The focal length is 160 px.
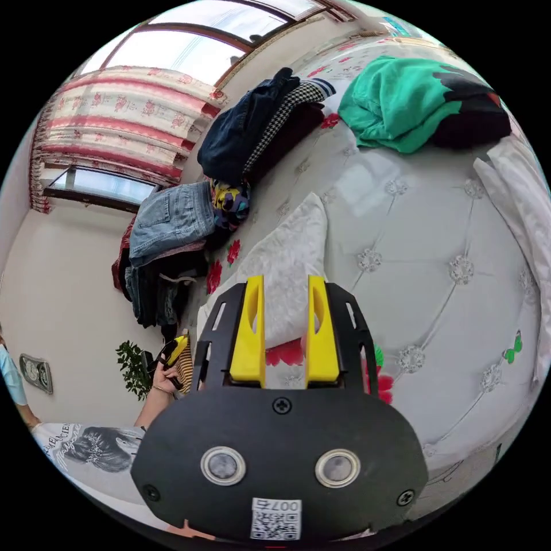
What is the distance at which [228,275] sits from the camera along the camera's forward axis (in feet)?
1.534

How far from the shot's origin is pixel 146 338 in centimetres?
112.4

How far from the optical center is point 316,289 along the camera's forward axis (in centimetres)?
10.3

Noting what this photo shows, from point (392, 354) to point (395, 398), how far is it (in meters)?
0.054

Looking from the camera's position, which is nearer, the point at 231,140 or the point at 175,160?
the point at 231,140

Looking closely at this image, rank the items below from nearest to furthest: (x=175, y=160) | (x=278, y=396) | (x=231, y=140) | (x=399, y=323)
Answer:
(x=278, y=396), (x=399, y=323), (x=231, y=140), (x=175, y=160)

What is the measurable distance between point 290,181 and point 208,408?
40.3cm

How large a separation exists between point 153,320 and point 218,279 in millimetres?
584

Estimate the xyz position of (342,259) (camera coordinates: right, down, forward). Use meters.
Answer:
(0.095, -0.029, 0.210)

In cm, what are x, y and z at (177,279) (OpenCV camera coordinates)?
(-42.1, -0.3, 62.9)

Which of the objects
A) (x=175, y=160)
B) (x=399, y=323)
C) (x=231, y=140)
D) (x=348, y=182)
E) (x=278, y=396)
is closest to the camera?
(x=278, y=396)

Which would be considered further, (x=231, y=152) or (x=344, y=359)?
(x=231, y=152)

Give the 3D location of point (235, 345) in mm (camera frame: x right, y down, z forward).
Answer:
(-19, 31, 71)

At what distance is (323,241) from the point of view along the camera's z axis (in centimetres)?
23.0

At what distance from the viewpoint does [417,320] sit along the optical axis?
0.128 metres

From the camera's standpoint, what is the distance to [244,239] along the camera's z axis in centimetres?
43.3

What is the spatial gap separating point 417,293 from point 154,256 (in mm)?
645

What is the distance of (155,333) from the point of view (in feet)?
3.964

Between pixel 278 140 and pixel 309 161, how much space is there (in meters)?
0.130

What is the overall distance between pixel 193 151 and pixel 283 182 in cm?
138.1

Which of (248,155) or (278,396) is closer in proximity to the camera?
(278,396)

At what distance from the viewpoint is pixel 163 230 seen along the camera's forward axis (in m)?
0.426

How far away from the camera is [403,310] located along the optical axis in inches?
5.60
